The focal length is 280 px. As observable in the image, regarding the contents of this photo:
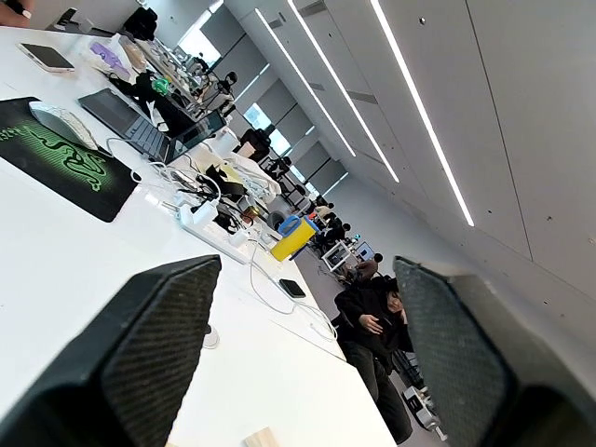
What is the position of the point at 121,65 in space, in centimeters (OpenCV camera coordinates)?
(-71.3, -69.8, 110.0)

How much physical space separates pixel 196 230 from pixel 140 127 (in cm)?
50.0

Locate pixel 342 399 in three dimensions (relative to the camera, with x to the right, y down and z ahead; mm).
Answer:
(93, 377, 688)

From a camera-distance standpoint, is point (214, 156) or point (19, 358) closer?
point (19, 358)

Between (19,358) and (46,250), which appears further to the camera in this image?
(46,250)

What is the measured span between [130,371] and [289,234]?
3.448ft

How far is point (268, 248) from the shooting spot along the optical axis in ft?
3.780

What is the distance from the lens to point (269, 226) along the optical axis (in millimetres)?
1375

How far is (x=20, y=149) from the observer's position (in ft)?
1.412

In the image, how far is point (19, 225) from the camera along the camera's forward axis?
1.099 feet

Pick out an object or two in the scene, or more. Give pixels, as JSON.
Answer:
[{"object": "ceiling", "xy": [448, 92]}]

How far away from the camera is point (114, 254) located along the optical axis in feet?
1.409

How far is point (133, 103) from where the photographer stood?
42.54 inches

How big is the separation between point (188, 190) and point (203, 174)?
300 mm

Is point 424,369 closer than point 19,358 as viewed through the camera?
Yes

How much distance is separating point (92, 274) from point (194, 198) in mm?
488

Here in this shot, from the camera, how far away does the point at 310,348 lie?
0.754 metres

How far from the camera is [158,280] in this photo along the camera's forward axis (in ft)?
0.223
